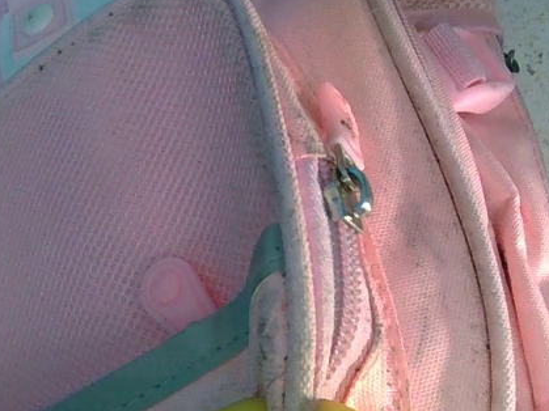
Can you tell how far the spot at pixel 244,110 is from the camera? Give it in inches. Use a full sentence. Seen from the camera, the spot at pixel 244,110 lies at a depth of 4.2 in.
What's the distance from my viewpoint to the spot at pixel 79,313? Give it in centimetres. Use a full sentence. The depth of the spot at pixel 79,313 is 11.6 cm.
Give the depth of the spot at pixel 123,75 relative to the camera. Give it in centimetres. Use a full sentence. Relative to the camera, the spot at pixel 123,75 sits at a depth of 12.5 cm.
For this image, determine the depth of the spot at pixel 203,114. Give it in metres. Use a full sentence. The depth of the spot at pixel 203,114 is 0.114 m.
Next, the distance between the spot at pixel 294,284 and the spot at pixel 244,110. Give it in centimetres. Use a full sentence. The actual distance between the spot at pixel 294,284 and the spot at pixel 244,110 is close to 4.3 cm.
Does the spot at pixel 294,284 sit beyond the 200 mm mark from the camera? no
